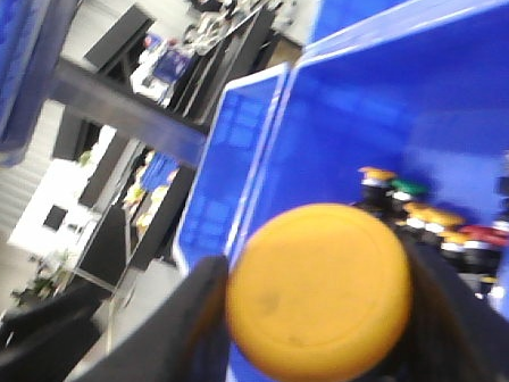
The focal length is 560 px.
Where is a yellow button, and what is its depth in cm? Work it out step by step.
Pixel: (320, 295)
Opposite edges: (275, 379), (365, 213)
Size in the image = sqrt((365 - 275)^2 + (379 - 213)^2) = 189 px
Actual size: about 3.7 cm
Depth = focal length * actual size / size in the image = 560 * 3.7 / 189 = 11.0 cm
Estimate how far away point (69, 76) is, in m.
1.033
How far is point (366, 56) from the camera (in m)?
0.464
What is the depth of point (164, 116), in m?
1.085
